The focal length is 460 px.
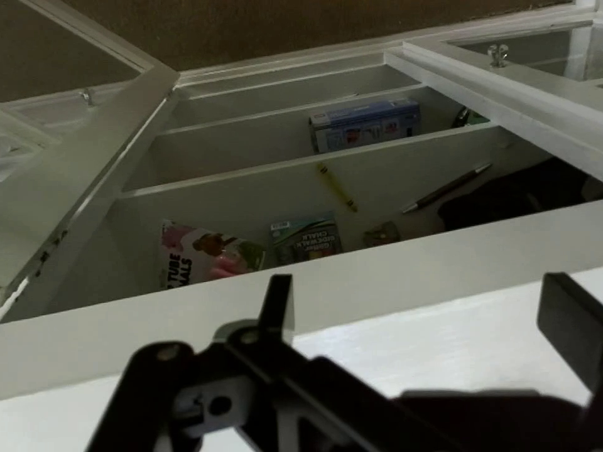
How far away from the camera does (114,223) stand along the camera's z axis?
0.584 metres

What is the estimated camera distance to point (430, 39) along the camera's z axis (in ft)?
3.557

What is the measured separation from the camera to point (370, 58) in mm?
1138

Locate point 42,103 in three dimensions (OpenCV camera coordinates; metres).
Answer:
(-0.564, -0.269, 1.051)

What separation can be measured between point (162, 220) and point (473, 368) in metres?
0.452

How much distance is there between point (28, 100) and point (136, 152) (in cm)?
58.9

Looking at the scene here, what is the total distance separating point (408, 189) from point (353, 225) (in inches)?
3.57

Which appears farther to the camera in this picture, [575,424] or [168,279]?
[168,279]

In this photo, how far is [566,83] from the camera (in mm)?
563

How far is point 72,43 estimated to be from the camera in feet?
3.486

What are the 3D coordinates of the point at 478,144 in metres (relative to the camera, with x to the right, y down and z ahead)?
(0.238, -0.109, 0.605)

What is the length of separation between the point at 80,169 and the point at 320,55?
819 mm

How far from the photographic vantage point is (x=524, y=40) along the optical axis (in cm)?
105.0

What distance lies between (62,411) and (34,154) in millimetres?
376

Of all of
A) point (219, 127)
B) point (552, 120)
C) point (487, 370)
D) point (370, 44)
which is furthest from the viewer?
point (370, 44)

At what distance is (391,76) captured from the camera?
1.086m

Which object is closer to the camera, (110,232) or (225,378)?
(225,378)

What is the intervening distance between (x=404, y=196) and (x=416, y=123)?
0.255m

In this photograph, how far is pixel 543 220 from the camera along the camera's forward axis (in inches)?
10.68

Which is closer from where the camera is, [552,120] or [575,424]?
[575,424]

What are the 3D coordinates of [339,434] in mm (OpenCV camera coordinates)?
(7, 36, 80)

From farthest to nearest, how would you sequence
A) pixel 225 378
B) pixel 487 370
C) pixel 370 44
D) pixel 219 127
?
pixel 370 44 > pixel 219 127 > pixel 487 370 > pixel 225 378

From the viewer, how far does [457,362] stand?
24.1cm
